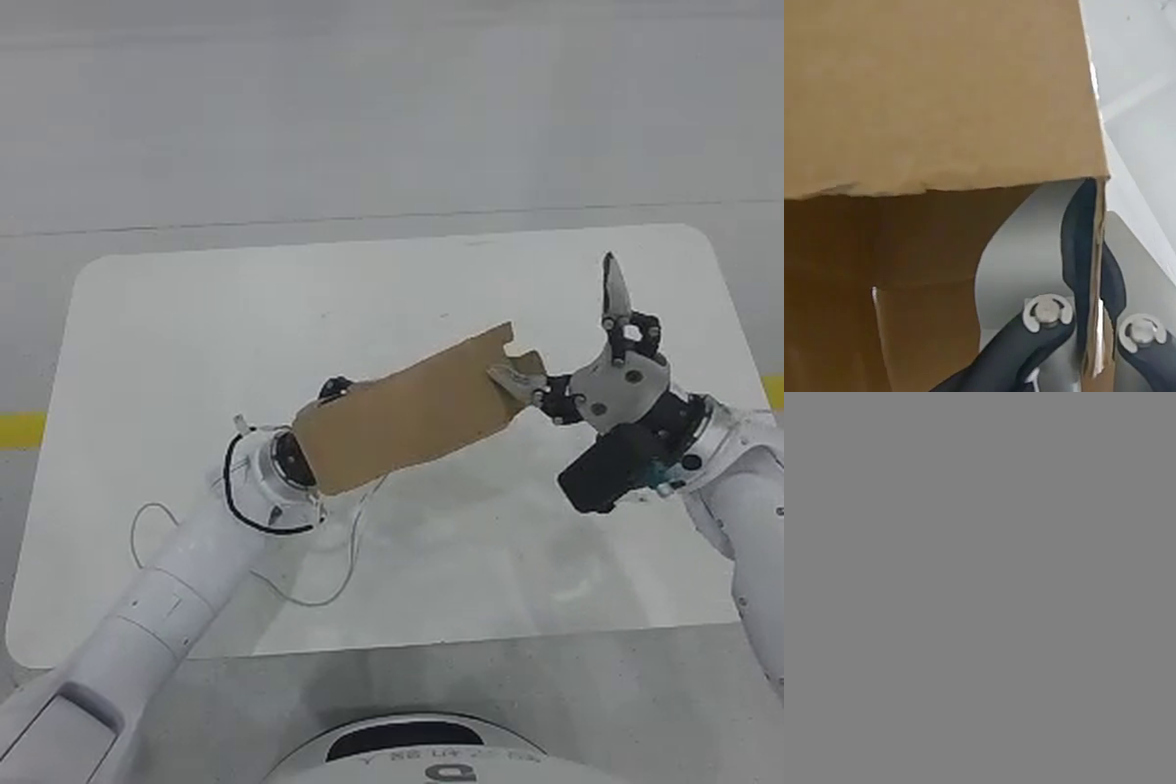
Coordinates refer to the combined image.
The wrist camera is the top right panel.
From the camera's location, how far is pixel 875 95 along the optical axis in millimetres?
120

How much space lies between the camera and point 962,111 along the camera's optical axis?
114 millimetres

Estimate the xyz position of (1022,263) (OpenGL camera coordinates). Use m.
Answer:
(0.010, -0.017, -0.108)

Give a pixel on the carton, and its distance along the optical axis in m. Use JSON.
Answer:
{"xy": [875, 31], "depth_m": 0.125}

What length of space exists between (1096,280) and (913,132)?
59 mm

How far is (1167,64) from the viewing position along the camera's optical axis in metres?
4.82

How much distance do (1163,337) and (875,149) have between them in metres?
0.08

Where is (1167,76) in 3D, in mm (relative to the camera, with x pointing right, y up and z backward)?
(2171, 1443, -4805)

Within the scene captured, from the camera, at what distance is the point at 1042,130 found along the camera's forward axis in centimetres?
10.8

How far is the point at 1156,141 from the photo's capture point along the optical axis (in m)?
4.79

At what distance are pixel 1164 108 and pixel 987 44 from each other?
5.23 meters

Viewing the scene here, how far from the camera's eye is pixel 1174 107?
15.551 ft

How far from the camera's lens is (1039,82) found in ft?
0.37

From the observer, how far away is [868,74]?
0.12m
